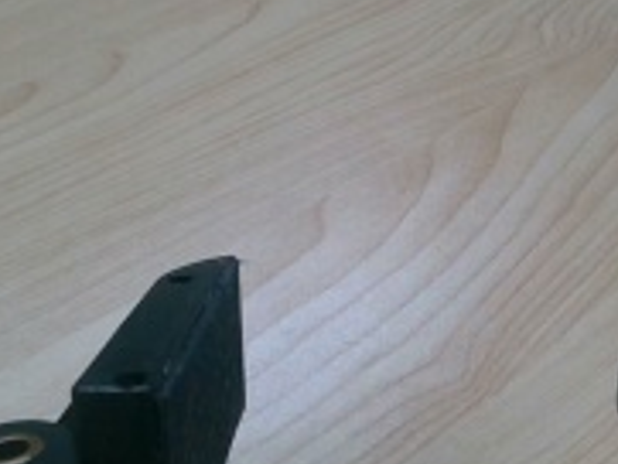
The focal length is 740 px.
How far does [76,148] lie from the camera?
0.248 m

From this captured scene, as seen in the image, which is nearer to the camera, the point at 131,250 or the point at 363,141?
the point at 131,250

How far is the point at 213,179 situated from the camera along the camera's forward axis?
0.247 m

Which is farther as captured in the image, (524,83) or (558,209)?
(524,83)

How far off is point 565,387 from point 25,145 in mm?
185

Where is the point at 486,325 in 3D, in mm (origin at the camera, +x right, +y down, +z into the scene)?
(55, 29, 223)

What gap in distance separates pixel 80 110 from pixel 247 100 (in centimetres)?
5.7

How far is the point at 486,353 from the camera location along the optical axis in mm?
218

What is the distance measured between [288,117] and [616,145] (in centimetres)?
12.9

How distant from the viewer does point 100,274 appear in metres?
0.219

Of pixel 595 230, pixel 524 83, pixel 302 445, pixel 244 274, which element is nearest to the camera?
pixel 302 445

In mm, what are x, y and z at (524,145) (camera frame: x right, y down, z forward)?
(82, -33, 278)

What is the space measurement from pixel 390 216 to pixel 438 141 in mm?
44

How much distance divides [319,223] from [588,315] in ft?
0.301

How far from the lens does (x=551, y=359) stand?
0.219m

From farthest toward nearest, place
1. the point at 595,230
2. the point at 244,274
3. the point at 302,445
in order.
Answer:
the point at 595,230, the point at 244,274, the point at 302,445

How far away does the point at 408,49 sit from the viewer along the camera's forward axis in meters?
0.305

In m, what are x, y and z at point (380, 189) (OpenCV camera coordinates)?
(0.025, -0.014, 0.254)

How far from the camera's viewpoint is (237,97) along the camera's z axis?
273 mm

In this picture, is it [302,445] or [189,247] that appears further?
[189,247]

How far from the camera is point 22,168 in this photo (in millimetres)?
239

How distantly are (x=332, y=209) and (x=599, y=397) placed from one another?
0.334ft

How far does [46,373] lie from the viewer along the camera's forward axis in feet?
0.648
